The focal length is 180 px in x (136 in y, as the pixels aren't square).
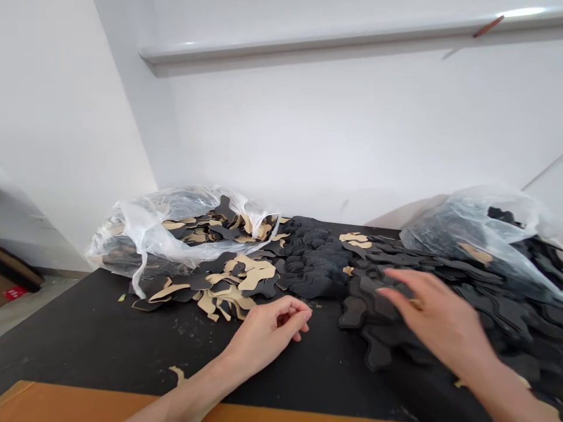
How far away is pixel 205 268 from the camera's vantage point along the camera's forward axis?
37.7 cm

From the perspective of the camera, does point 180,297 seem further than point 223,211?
No

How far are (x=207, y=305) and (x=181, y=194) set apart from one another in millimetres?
329

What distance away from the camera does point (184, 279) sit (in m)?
0.34

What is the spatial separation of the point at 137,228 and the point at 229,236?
7.15 inches

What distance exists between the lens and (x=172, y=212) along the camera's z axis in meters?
0.38

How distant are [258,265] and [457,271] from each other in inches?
16.47

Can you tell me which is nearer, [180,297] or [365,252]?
[180,297]

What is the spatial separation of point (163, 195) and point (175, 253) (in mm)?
195

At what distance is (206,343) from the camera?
273 millimetres

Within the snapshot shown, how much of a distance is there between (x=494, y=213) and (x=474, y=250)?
0.17 meters

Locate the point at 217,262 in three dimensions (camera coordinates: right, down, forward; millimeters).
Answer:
(-139, 150, 398)

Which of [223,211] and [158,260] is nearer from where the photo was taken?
[158,260]

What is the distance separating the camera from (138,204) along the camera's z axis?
1.262ft

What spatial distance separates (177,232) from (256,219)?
17.6 cm

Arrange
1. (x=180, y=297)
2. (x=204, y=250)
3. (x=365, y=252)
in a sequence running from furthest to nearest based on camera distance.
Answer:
(x=365, y=252)
(x=204, y=250)
(x=180, y=297)

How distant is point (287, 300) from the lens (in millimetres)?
263

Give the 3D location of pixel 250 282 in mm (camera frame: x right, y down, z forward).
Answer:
(-60, 184, 354)

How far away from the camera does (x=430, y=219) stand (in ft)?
1.66

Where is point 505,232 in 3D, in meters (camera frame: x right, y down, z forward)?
(0.507, 0.065, 0.410)

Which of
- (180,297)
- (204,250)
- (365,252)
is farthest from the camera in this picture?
(365,252)

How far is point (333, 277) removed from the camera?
37.1 cm

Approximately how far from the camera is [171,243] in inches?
12.95
